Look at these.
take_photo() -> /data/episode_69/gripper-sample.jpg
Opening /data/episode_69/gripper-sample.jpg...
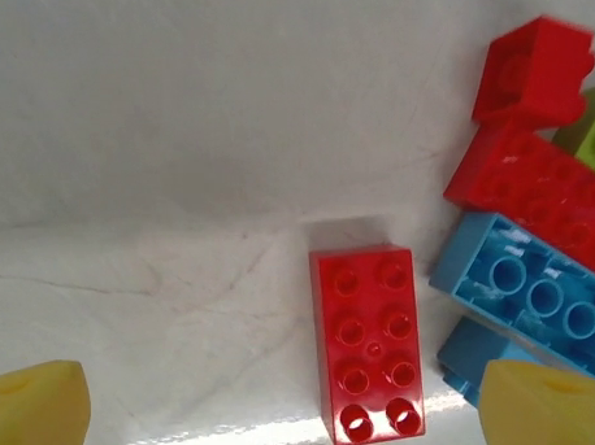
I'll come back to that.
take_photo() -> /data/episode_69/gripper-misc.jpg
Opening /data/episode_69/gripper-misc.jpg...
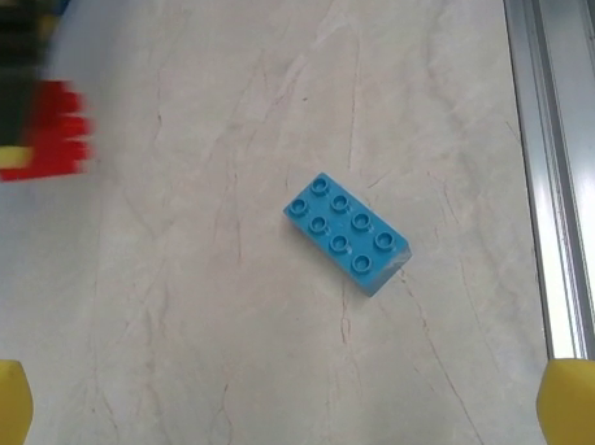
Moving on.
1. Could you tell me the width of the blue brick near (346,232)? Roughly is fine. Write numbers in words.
three centimetres
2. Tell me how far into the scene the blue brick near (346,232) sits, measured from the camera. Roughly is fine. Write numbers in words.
twenty-six centimetres
